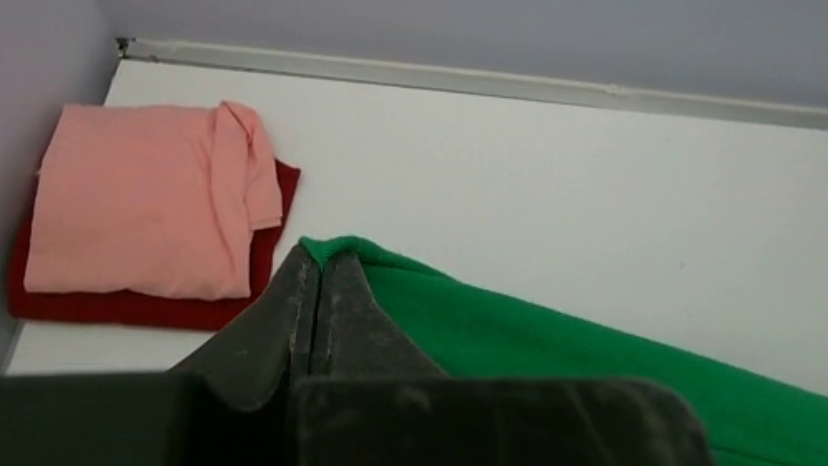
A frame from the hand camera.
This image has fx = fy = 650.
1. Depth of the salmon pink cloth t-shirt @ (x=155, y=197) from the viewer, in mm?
633
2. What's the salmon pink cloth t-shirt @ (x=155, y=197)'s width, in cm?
23.1
